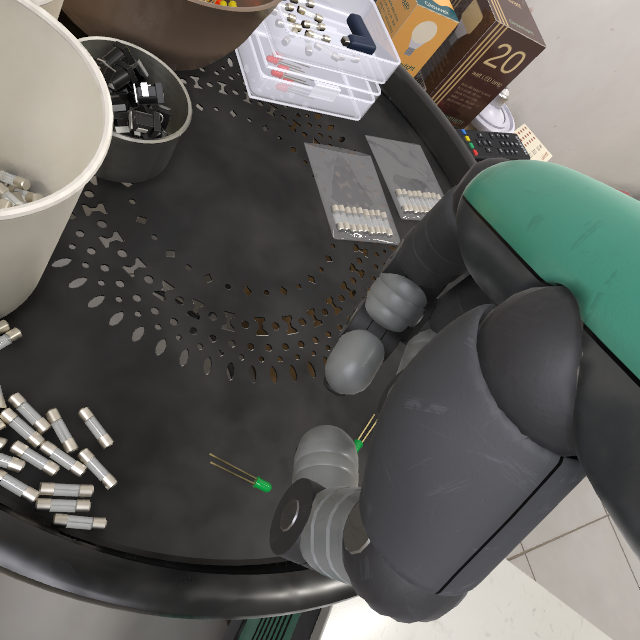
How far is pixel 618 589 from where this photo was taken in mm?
1172

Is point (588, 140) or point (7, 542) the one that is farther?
point (588, 140)

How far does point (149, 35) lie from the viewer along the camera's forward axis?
308mm

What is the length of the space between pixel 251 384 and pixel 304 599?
0.347 ft

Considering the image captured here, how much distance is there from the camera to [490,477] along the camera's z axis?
9.6 cm

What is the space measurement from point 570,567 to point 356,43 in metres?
1.112

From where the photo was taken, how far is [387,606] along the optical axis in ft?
0.392

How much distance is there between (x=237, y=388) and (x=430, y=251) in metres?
0.145

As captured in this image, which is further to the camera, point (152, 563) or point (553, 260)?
point (152, 563)

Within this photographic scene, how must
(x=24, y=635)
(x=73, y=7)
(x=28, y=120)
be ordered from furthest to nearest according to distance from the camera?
(x=24, y=635) → (x=73, y=7) → (x=28, y=120)

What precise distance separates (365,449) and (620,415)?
0.798ft

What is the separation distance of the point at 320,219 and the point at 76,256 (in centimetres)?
16.1

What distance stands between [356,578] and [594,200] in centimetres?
9.2

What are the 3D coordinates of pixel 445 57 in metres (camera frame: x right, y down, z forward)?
(0.157, -0.329, 0.699)

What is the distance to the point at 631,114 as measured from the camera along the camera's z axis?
108.8cm

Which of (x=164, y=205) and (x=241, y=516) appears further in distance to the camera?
(x=164, y=205)

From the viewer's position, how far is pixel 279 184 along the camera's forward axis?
0.370 m

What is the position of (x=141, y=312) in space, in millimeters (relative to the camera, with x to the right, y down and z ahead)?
(-89, -4, 279)

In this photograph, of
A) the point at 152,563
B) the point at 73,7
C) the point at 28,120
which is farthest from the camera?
the point at 73,7

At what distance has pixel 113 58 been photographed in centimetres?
29.4

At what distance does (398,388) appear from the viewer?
0.111m

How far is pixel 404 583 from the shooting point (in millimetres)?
116

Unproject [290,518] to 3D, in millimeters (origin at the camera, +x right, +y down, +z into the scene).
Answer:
(-9, 57, 161)
